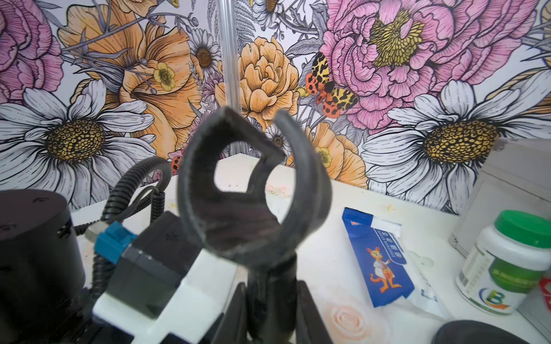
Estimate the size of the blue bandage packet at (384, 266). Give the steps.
Real span ≈ 12.8 cm
Edge pixels: (365, 213), (396, 299)
Apparent span = √((396 − 365)² + (299 − 213)²) = 91 px
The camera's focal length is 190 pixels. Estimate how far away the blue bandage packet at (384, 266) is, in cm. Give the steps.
Distance = focal length × real span / apparent span = 190 × 12.8 / 91 = 26.7 cm
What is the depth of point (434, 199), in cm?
43.8
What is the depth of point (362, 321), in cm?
21.3
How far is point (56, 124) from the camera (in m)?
0.391
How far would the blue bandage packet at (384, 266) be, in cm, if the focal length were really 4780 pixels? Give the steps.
Distance = focal length × real span / apparent span = 4780 × 12.8 / 91 = 672.4 cm
